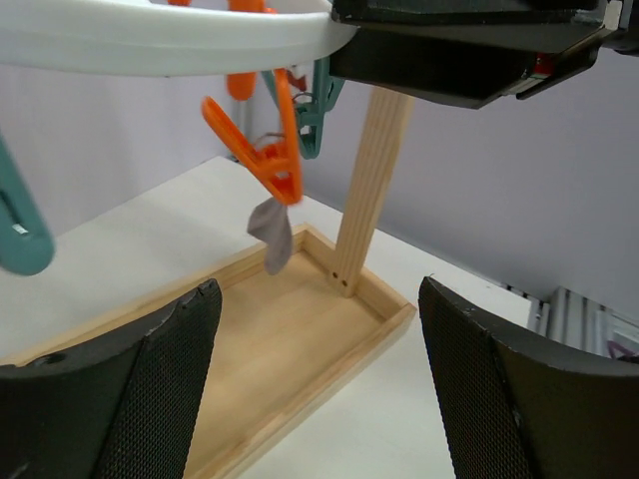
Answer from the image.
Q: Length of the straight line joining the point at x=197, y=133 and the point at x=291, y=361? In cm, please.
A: Approx. 51.3 centimeters.
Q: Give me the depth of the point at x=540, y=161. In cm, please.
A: Approx. 62.2 centimeters.
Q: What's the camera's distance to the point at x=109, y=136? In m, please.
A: Approx. 0.614 meters.
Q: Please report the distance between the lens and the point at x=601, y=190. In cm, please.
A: Approx. 59.8 centimeters.
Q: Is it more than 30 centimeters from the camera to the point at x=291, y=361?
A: Yes.
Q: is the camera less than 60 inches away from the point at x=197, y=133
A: Yes.
